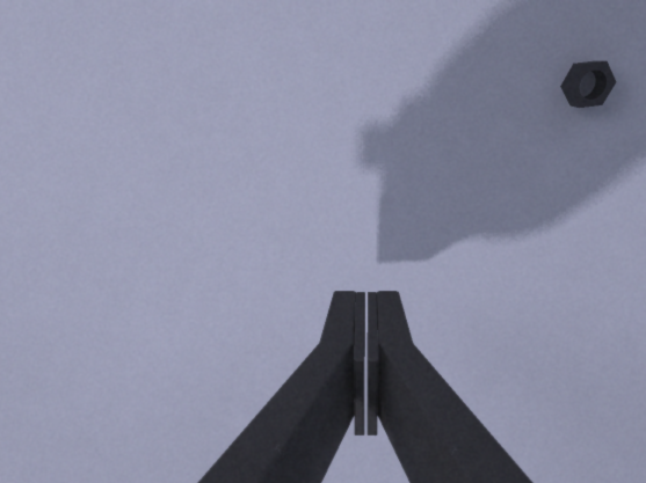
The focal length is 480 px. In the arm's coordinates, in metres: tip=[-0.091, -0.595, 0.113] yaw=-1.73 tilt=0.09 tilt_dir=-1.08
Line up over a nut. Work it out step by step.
Nut: pixel (600, 87)
Where the gripper would land: (357, 267)
Gap right in the image: about 0.076 m
Gap up in the image: about 0.062 m
Image right, in the arm's axes = (cos(yaw), sin(yaw)) = (cos(-1.73), sin(-1.73)) = (-0.159, -0.987)
Image up, in the arm's axes = (-sin(yaw), cos(yaw)) = (0.987, -0.159)
Move = gap right * image right + gap up * image up = 0.076 * (-0.159, -0.987) + 0.062 * (0.987, -0.159) = (0.049, -0.085) m
Target = tip + move = (-0.091, -0.595) + (0.049, -0.085) = (-0.042, -0.680) m
Length of the move = sqrt(0.049^2 + (-0.085)^2) = 0.098 m
Already lined up (within 0.02 m)? 0.098 >= 0.02, so no
